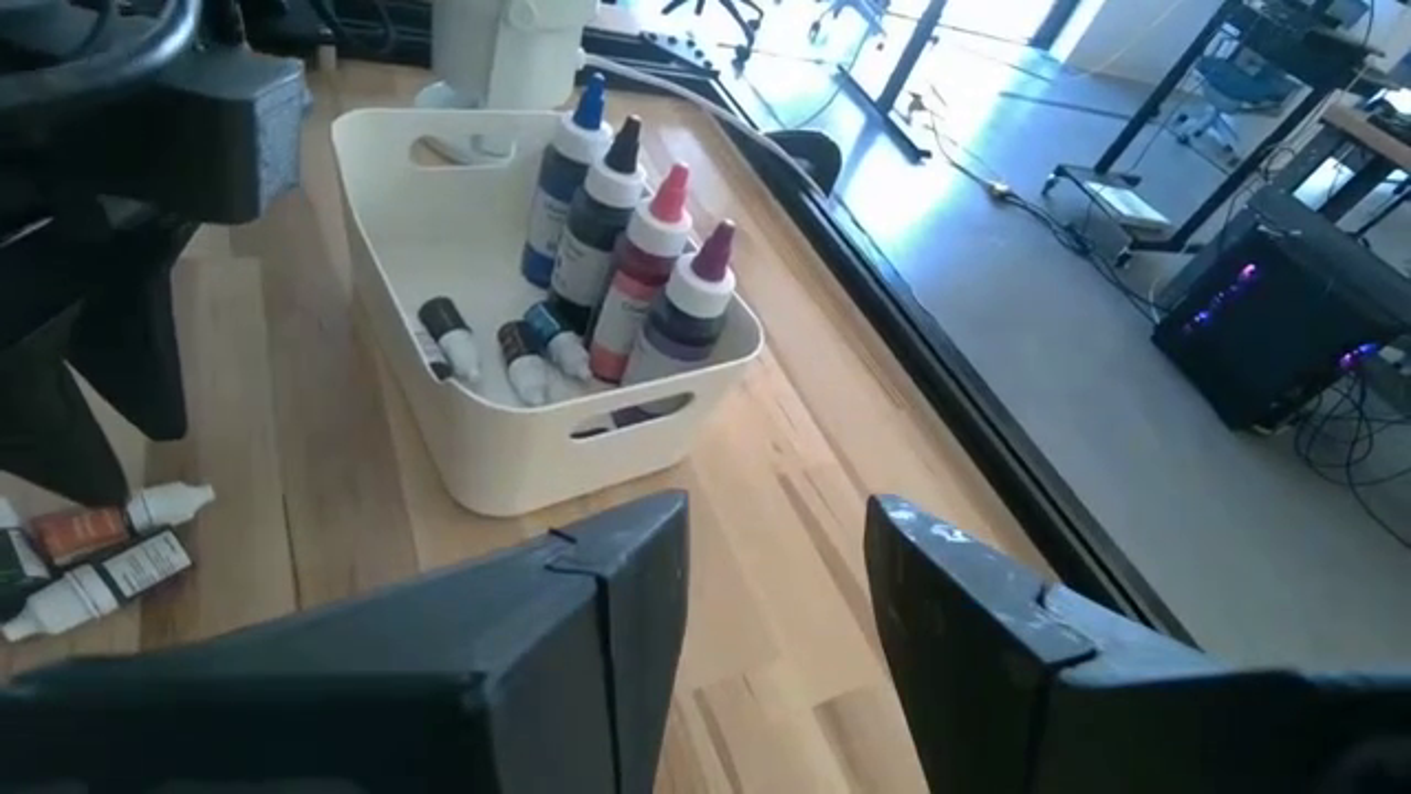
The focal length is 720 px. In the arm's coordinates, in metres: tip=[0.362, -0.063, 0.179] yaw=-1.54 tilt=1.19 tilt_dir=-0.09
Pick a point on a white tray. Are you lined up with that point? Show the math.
White tray: pixel (554, 451)
Where the gripper would land if lowered vertically: below the image
Offset right in the image: about -0.038 m
Offset up in the image: about 0.127 m
Image right, in the arm's axes = (cos(yaw), sin(yaw)) = (cos(-1.54), sin(-1.54)) = (0.031, -1.000)
Image up, in the arm's axes = (-sin(yaw), cos(yaw)) = (1.000, 0.031)
Move = offset right * image right + offset up * image up = -0.038 * (0.031, -1.000) + 0.127 * (1.000, 0.031) = (0.126, 0.042) m
New position = tip + move = (0.362, -0.063) + (0.126, 0.042) = (0.488, -0.021) m
Distance to move = sqrt(0.126^2 + 0.042^2) = 0.133 m
Lined up (within 0.02 m)? 0.133 >= 0.02, so no
